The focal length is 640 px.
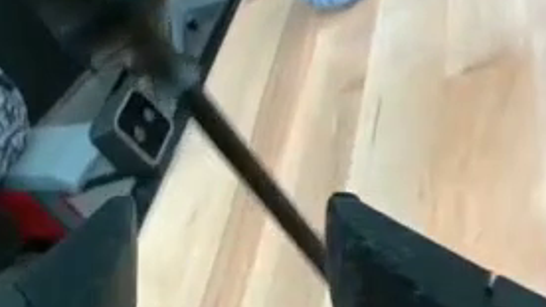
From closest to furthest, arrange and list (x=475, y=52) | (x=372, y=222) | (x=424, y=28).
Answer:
(x=372, y=222), (x=475, y=52), (x=424, y=28)

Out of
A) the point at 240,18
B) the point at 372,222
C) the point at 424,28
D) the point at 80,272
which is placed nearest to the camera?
the point at 80,272

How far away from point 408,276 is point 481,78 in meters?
0.27

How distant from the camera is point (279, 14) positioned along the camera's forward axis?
20.02 inches

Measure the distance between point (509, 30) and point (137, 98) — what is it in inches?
9.03

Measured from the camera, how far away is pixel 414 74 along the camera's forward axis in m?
0.37

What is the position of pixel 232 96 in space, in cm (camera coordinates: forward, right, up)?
(45.9, -3.0, 4.1)

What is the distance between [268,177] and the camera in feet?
0.46

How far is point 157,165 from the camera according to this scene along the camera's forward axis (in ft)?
1.41

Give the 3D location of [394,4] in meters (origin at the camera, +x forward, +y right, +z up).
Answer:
(0.426, 0.077, 0.096)

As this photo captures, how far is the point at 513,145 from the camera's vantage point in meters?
0.29

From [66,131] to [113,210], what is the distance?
2.451ft

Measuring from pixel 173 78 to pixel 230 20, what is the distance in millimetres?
447

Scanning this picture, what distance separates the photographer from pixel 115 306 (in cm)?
8.2

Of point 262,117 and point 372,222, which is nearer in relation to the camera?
point 372,222

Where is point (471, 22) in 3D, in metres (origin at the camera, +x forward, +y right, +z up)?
(0.371, 0.108, 0.073)

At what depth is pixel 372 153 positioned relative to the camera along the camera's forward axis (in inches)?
13.37

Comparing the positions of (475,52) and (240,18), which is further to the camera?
(240,18)

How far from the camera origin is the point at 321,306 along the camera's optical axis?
0.948 feet

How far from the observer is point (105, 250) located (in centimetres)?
8.2

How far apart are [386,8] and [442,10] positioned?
44 mm

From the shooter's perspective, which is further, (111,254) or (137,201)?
(137,201)
